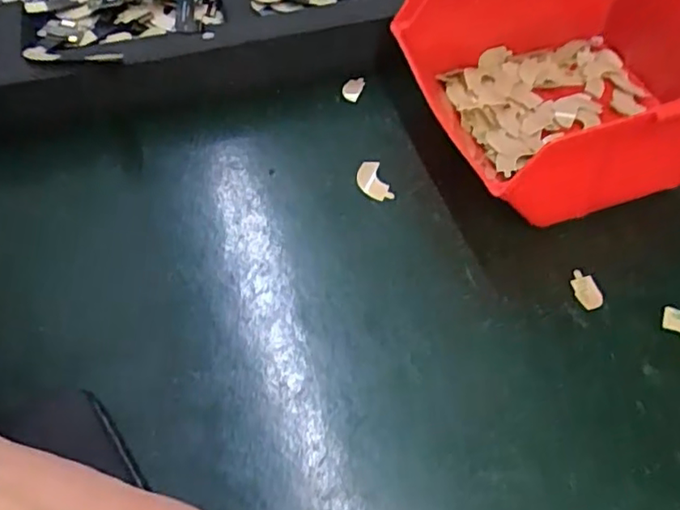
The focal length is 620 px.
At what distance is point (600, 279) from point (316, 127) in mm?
153

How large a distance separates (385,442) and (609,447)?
8.1 centimetres

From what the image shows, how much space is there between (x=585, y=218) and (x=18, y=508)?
244mm

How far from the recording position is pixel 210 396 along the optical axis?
0.782 ft

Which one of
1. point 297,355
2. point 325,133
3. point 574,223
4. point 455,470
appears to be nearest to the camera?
point 455,470

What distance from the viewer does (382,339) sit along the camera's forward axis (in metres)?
0.256

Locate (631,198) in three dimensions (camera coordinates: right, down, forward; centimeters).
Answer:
(13.3, -2.6, 28.4)

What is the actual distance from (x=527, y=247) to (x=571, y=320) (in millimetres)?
38

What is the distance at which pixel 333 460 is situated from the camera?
0.225m

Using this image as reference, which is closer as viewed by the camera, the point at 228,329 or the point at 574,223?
the point at 228,329

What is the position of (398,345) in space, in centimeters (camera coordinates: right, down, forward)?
(2.4, 3.7, 25.5)

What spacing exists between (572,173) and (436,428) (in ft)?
0.372

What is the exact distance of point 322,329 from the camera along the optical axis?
0.845 ft

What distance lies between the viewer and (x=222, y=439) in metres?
0.230

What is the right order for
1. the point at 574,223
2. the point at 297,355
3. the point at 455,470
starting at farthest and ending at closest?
the point at 574,223 > the point at 297,355 > the point at 455,470

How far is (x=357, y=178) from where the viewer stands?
29.8 cm

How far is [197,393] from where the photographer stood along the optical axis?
0.239m

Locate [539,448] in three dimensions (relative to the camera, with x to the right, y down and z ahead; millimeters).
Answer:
(73, 71, 228)

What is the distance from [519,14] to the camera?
1.067 feet

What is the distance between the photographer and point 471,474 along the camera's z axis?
22.4 cm

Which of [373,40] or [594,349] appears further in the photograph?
[373,40]

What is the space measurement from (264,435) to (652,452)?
14.1 cm

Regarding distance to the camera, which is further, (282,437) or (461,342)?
(461,342)
